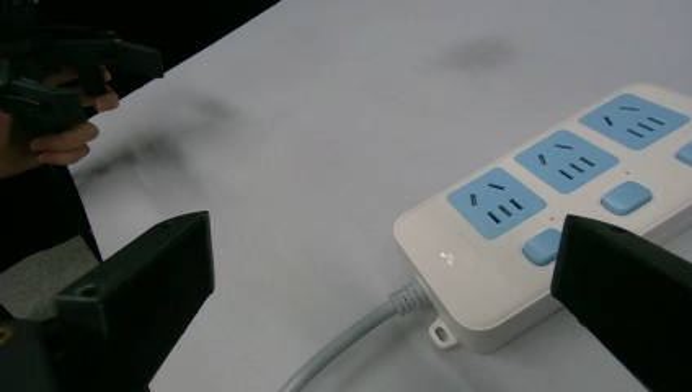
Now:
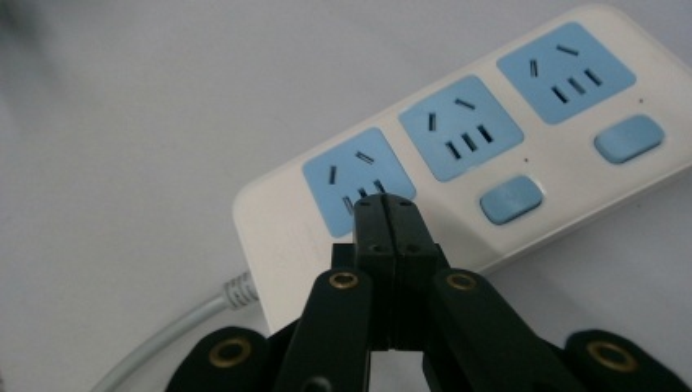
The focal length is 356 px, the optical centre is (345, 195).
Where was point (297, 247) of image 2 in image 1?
[458, 250]
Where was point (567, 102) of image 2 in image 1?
[643, 136]
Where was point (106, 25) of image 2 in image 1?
[241, 140]
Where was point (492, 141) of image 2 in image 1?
[594, 165]
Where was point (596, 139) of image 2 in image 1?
[677, 154]
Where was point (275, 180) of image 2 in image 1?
[425, 209]
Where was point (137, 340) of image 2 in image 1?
[296, 367]
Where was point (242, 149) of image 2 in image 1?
[371, 208]
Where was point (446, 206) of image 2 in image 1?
[574, 208]
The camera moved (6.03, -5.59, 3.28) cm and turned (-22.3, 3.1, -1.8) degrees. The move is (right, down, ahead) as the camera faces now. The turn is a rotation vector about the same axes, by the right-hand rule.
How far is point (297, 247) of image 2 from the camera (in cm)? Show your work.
In image 1: (458, 250)
Lens distortion: small
Without the rotation = (458, 250) rotated by (22.3, -3.1, 1.8) degrees = (439, 113)
Disparity in x = 439 - 297 = 142 px
Pixels from centre = 439 - 345 = 94 px
Depth = (focal length * move right - pixels from centre * move ahead) / disparity = (356 * 6.03 - 94 * 3.28) / 142 = (2146.68 - 308.32) / 142 = 1838.36 / 142 = 12.9 cm
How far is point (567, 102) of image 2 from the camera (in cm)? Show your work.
In image 1: (643, 136)
Lens distortion: small
Without the rotation = (643, 136) rotated by (22.3, -3.1, 1.8) degrees = (656, -7)
Disparity in y = -7 - 102 = -109 px
Pixels from centre = -7 - 195 = -202 px
Depth = (focal length * move down - pixels from centre * move ahead) / disparity = (356 * (-5.59) - (-202) * 3.28) / (-109) = (-1990.04 - (-662.56)) / (-109) = -1327.48 / (-109) = 12.2 cm
